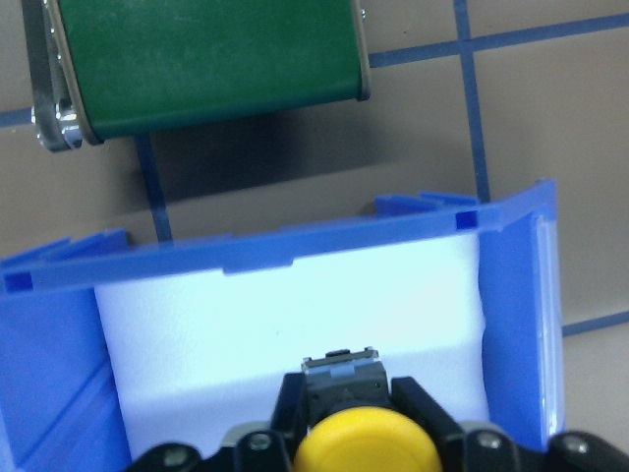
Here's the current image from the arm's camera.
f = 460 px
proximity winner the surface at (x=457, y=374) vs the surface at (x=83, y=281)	the surface at (x=83, y=281)
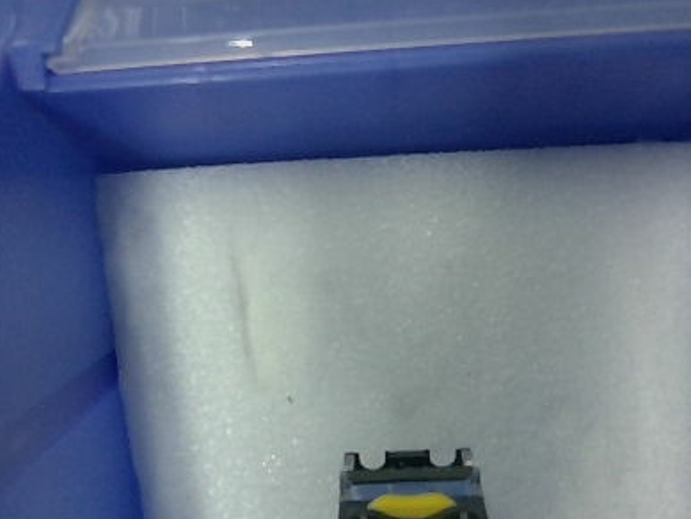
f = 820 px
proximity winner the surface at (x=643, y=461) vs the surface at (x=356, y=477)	the surface at (x=356, y=477)
